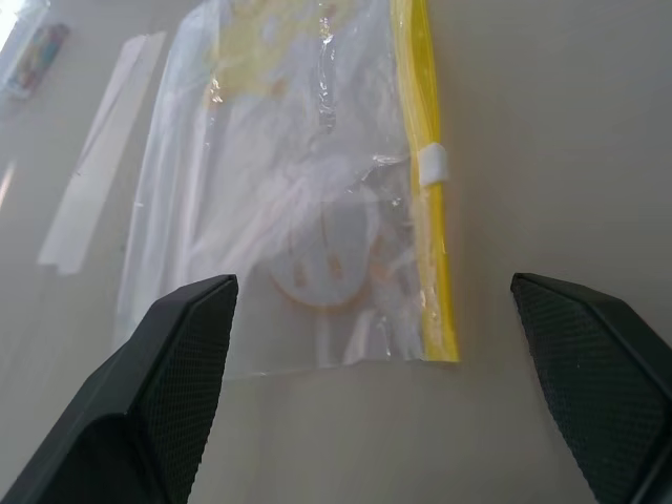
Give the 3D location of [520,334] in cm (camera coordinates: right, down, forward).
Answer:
(4.2, 1.7, 9.6)

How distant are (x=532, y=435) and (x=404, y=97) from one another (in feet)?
0.33

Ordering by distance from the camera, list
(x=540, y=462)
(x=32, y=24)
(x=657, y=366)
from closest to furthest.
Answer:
(x=657, y=366) → (x=540, y=462) → (x=32, y=24)

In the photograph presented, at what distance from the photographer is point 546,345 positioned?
0.283 ft

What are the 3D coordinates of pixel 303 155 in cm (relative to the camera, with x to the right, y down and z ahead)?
(-1.1, -3.5, 14.2)

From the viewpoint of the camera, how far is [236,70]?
7.24 inches

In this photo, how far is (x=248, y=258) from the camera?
0.14 metres

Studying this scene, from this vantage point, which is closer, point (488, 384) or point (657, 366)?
point (657, 366)

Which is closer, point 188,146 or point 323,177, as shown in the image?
point 323,177

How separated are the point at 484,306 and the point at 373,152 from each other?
0.06 m

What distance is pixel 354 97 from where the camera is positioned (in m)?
0.14

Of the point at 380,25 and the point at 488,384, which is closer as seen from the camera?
the point at 488,384

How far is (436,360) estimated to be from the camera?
0.10m

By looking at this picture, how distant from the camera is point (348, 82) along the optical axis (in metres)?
0.14

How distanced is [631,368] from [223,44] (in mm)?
211

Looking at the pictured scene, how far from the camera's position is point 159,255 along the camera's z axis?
0.574 ft

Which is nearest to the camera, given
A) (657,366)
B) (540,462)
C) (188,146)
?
(657,366)

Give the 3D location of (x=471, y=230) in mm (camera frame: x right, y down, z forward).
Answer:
(34, -7, 105)

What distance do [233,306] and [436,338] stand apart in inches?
1.97

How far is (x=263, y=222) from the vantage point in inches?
5.51

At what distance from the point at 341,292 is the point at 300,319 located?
0.049 feet

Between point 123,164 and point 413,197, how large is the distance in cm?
18.3

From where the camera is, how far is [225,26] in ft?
0.68
